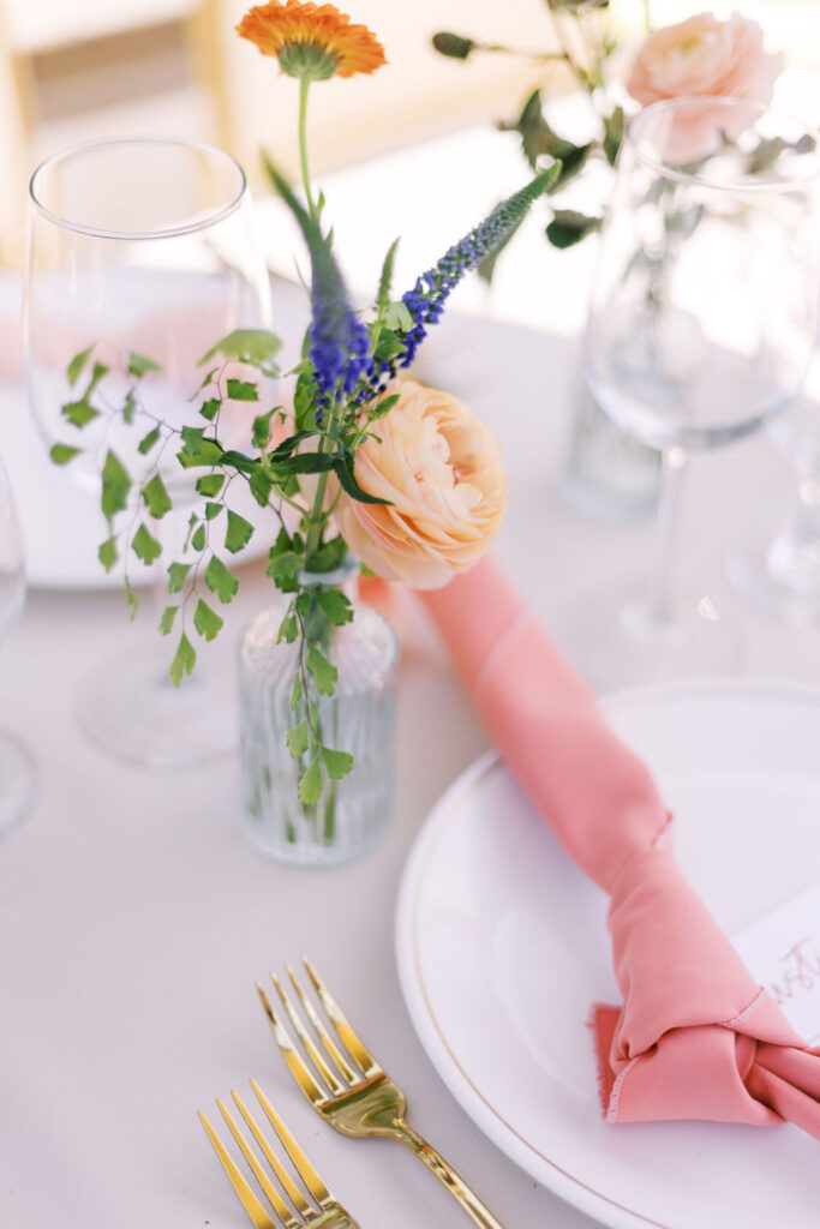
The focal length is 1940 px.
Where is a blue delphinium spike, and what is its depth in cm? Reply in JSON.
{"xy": [329, 309], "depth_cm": 53.5}
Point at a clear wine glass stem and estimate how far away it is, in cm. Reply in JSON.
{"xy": [668, 538], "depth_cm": 76.1}
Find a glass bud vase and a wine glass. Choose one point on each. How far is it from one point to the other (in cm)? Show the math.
Glass bud vase: at (337, 726), depth ≈ 65.5 cm
Wine glass: at (132, 309), depth ≈ 63.8 cm
Offset in the image plane ≈ 15.4 cm
Depth offset = 65.5 - 63.8 = 1.7 cm
Distance = √(offset in the image plane² + depth offset²) = √(15.4² + 1.7²) = 15.5 cm
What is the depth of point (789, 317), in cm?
68.2
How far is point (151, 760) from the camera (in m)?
0.707
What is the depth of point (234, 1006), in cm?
62.2
